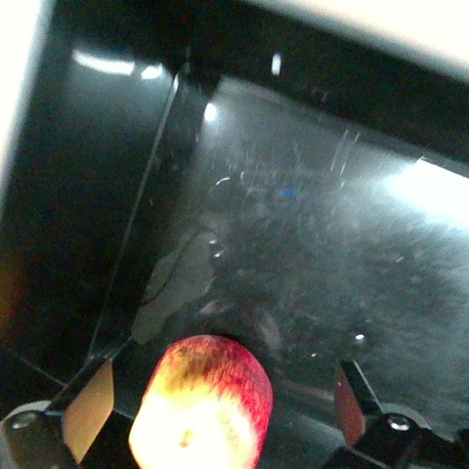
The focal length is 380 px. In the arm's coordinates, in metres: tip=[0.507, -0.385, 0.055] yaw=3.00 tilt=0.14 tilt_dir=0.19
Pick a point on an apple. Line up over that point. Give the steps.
Apple: at (203, 414)
Spot straight below the gripper: (230, 365)
Error right in the picture ≈ -0.008 m
Error up in the picture ≈ -0.014 m
Picture right, in the arm's axes = (cos(yaw), sin(yaw)) = (cos(3.00), sin(3.00)) = (-0.990, 0.141)
Picture up, in the arm's axes = (-sin(yaw), cos(yaw)) = (-0.141, -0.990)
Move = error right × picture right + error up × picture up = -0.008 × (-0.990, 0.141) + (-0.014) × (-0.141, -0.990) = (0.010, 0.013) m
Target = tip + move = (0.507, -0.385) + (0.010, 0.013) = (0.517, -0.372) m
Length of the move = √(0.010² + 0.013²) = 0.016 m
Lined up before the move (within 0.02 m)? 0.016 < 0.02, so yes
